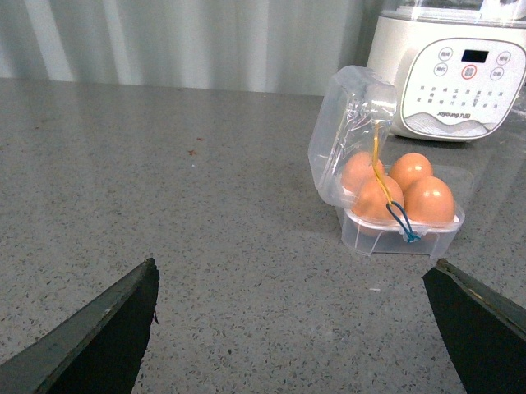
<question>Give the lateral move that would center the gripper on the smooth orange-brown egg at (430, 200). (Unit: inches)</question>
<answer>right: 4.7</answer>
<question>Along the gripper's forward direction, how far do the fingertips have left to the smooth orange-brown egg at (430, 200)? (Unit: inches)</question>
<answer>5.5</answer>
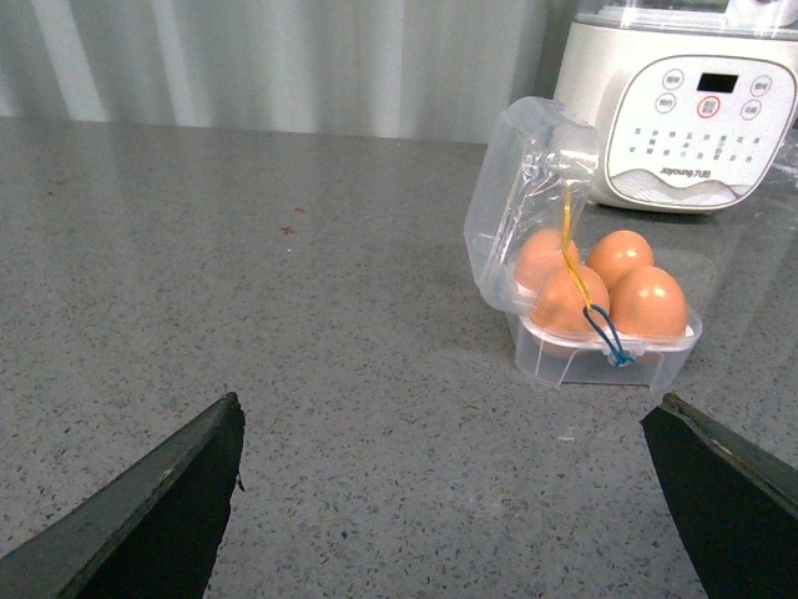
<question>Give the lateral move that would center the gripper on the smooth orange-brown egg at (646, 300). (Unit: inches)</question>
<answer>right: 4.6</answer>
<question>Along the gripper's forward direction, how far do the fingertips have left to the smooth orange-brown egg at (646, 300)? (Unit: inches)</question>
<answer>5.6</answer>
